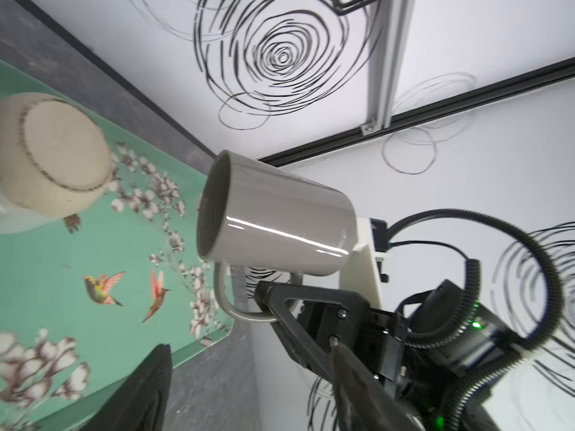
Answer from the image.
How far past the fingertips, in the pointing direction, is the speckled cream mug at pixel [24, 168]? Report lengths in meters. around 0.097 m
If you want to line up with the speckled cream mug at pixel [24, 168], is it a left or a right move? left
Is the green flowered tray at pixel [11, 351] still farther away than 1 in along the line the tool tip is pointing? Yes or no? yes
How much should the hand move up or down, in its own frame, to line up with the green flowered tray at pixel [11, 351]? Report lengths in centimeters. down: 10.1 cm
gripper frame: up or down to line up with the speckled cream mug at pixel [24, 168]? up
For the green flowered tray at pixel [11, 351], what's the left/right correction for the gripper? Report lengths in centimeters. left: 19.4 cm
